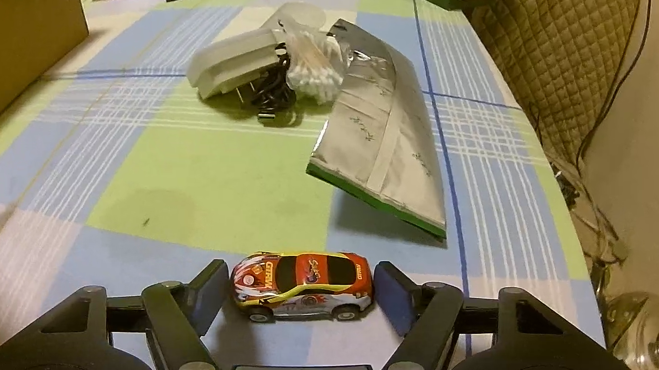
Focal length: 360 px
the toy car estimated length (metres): 0.055
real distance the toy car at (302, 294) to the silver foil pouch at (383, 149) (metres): 0.090
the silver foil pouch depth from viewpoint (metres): 0.181
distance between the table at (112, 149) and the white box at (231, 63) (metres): 0.110
